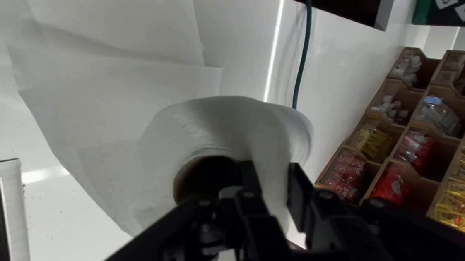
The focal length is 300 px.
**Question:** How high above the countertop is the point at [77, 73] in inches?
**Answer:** 0.0 inches

